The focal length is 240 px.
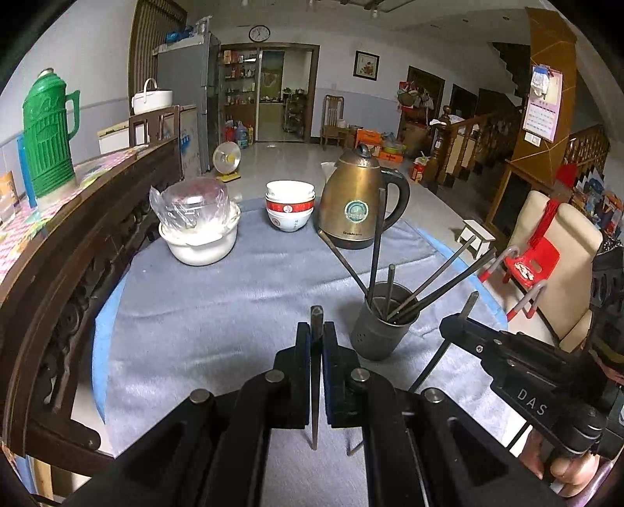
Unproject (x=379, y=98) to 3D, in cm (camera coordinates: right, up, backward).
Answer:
(132.9, 332.2, -371.3)

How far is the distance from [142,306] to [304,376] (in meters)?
0.426

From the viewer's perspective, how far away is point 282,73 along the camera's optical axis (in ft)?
11.562

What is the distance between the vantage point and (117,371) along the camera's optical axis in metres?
0.262

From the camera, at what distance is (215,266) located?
0.477 meters

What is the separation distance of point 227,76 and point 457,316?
4884 millimetres

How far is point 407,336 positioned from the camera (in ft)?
1.267

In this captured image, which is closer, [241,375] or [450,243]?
[241,375]

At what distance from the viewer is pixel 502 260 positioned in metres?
1.291

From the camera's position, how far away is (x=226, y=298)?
416 mm

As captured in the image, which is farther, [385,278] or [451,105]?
[451,105]

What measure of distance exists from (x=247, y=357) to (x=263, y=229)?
0.353 m

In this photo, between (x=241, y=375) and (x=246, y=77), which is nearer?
(x=241, y=375)

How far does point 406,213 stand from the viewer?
2162mm

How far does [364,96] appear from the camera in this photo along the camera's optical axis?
12.025 feet

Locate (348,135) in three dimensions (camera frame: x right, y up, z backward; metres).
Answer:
(0.687, 2.439, -3.898)

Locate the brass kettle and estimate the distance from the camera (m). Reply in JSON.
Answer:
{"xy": [357, 206], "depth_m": 0.497}

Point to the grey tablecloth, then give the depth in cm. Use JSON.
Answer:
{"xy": [242, 296], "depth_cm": 42.5}

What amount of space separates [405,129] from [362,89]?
1259 mm
